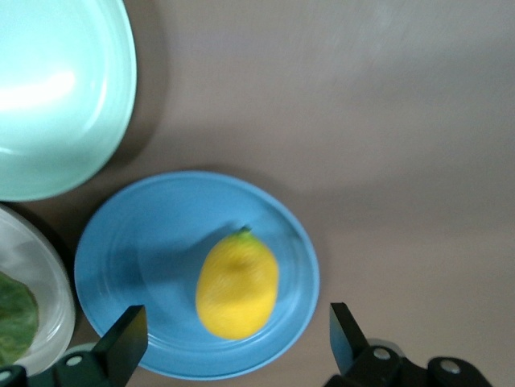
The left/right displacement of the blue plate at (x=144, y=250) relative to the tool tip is 8.6 cm left.
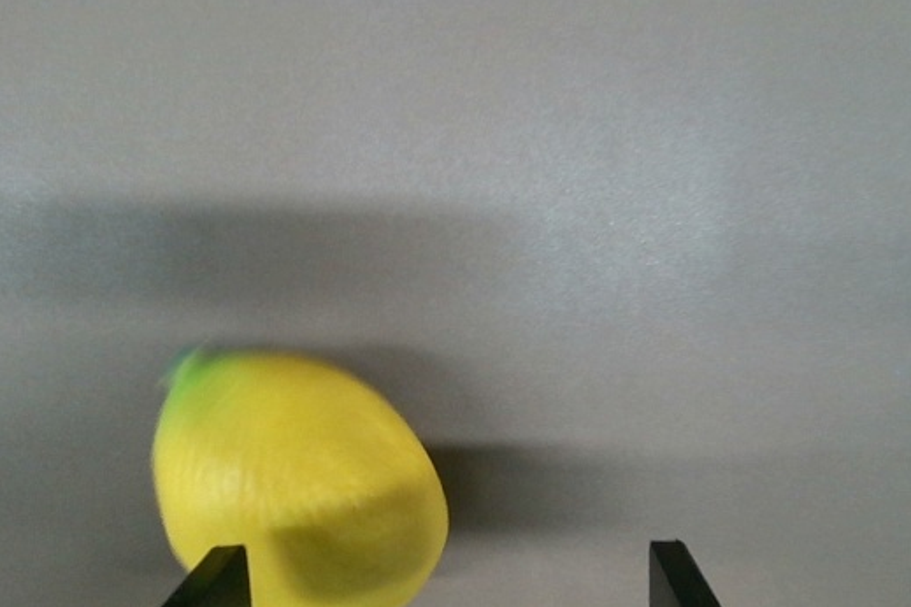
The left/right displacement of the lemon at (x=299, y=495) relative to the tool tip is 3.5 cm left.
